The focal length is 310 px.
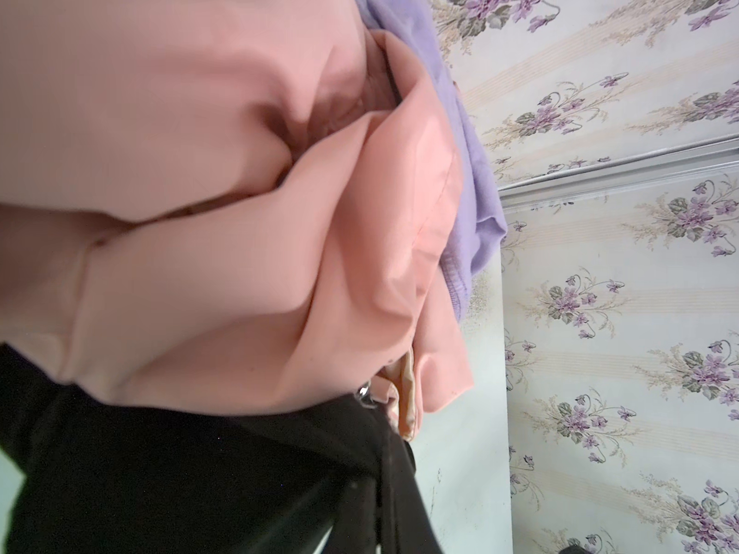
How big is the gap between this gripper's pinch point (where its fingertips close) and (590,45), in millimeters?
393

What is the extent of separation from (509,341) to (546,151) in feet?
1.184

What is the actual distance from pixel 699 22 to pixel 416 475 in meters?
0.484

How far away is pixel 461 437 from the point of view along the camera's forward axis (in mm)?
407

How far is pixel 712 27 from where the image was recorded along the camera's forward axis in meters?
0.273

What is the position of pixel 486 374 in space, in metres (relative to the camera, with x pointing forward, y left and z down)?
(0.493, -0.188, 0.146)

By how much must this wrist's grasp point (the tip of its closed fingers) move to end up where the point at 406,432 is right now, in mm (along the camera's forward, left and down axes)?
(31, -12, 9)

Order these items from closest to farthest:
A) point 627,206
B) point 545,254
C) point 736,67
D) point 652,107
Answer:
point 736,67 → point 652,107 → point 627,206 → point 545,254

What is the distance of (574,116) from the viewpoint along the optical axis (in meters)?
0.402

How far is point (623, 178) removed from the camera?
0.519 meters

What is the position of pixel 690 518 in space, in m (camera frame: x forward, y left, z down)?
(0.481, -0.516, 0.362)

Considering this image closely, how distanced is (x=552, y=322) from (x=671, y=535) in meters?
0.355

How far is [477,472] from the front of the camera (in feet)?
1.465

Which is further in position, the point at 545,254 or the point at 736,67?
the point at 545,254

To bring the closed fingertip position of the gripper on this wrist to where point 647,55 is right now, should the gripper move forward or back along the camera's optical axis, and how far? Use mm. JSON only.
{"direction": "forward", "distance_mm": 209}

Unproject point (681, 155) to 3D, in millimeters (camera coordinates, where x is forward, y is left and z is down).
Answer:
(464, -490, -178)

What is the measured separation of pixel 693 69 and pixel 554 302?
38.5cm

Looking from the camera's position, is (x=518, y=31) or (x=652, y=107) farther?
(x=652, y=107)

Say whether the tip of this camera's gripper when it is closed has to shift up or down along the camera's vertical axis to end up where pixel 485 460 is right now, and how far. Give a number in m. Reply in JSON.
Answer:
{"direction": "down", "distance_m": 0.214}

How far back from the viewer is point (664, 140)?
1.481ft

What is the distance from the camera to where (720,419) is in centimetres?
46.2

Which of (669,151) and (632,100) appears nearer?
(632,100)

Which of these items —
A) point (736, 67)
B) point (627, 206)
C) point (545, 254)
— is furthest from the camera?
point (545, 254)

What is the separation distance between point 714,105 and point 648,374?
38.8 centimetres

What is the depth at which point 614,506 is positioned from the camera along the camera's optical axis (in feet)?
1.773

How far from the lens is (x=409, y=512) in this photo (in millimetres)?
64

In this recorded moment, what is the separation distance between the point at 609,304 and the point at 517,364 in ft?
0.662
